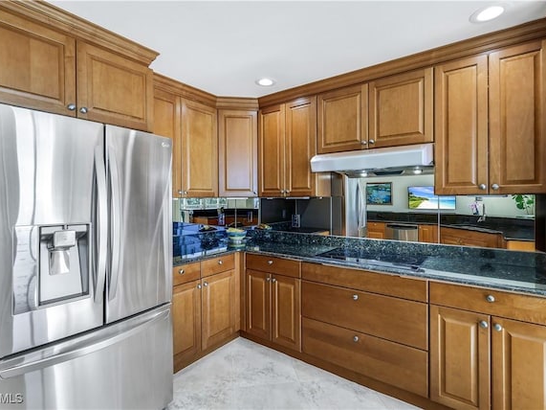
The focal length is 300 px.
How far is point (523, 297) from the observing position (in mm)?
1637

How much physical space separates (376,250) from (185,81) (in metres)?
2.21

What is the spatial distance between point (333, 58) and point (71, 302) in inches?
87.8

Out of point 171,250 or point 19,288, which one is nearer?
point 19,288

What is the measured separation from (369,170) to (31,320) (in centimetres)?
244

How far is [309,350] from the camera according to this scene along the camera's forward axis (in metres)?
2.43

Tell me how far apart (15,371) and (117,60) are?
172 cm

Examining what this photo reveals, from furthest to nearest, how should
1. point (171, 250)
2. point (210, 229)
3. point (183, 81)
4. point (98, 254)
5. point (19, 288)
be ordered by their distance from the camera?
point (210, 229), point (183, 81), point (171, 250), point (98, 254), point (19, 288)

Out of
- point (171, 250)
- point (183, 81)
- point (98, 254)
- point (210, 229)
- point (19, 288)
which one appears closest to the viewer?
point (19, 288)

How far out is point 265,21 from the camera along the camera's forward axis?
170 centimetres

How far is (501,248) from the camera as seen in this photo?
2196mm

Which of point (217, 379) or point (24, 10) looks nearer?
point (24, 10)

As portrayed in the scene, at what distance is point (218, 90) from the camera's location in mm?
2799

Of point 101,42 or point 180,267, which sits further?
point 180,267

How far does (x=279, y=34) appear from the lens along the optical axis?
1.84 metres

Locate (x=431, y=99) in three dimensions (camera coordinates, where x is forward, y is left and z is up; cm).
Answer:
(218, -113, 76)

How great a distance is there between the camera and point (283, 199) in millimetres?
3229

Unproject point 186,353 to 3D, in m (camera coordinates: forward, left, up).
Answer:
(2.33, 0.68, -1.16)

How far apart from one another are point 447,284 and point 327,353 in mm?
1040

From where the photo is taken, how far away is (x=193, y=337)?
2385 mm

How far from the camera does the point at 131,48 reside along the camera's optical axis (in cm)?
188

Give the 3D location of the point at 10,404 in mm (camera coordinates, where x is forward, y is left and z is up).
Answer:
(1222, 1109, -844)

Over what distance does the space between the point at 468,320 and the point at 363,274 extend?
2.09 feet
